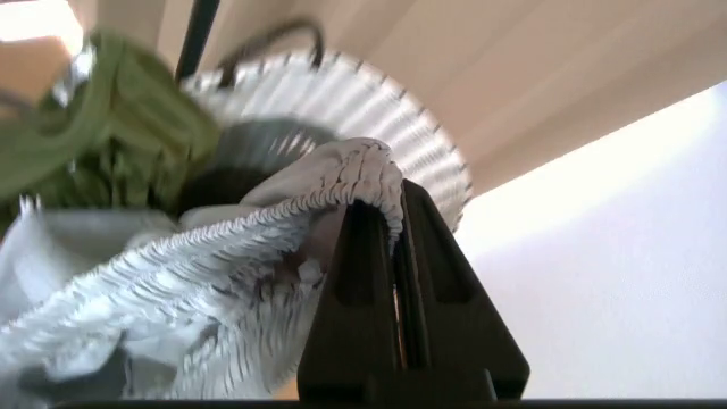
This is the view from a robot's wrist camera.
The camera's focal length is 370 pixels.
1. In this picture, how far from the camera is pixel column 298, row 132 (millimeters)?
Approx. 572 millimeters
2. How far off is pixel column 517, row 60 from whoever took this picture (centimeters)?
Approx. 66.3 centimeters
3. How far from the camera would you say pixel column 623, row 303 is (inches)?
Approx. 25.2 inches
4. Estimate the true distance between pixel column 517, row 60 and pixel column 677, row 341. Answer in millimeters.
Approx. 533 millimeters
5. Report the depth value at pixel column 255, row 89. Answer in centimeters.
Approx. 41.6 centimeters
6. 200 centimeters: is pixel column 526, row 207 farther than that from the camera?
No
